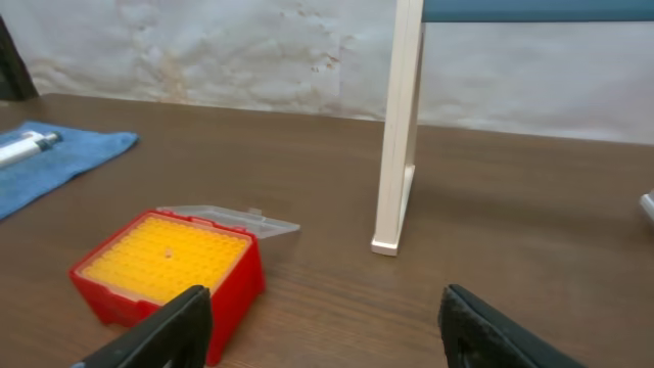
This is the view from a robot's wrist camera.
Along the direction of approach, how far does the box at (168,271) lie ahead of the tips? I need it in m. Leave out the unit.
0.118
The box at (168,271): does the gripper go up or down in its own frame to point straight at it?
down
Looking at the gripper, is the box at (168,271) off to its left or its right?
left
